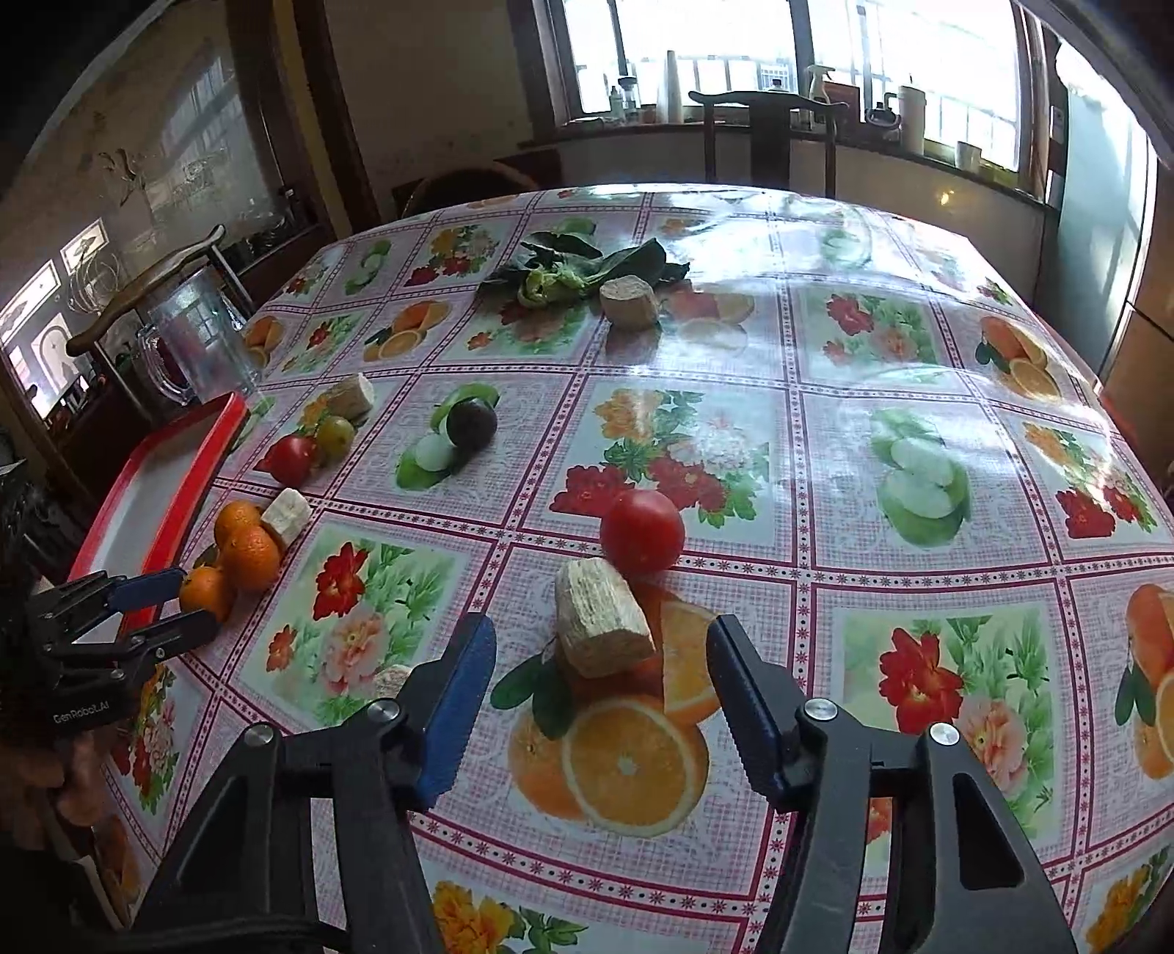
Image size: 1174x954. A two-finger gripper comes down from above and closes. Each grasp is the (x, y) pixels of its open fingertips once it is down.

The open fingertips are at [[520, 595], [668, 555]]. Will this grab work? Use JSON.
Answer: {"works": false, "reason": "blocked"}

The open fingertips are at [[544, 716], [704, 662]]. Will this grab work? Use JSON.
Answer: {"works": false, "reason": "slips"}

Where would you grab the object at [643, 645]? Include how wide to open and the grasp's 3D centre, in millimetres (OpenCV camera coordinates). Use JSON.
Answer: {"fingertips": [[533, 646], [668, 597]], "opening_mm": 50, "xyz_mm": [1, 40, 151]}

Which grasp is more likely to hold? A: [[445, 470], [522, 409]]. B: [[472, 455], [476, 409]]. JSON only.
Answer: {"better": "B", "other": "slips"}

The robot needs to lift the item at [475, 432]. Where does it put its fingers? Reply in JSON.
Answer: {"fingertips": [[437, 462], [515, 405]]}

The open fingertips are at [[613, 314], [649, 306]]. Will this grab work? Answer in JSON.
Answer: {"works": false, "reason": "too_narrow"}

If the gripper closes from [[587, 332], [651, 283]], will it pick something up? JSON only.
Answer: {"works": true}

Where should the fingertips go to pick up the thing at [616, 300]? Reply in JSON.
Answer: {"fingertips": [[591, 320], [672, 301]]}

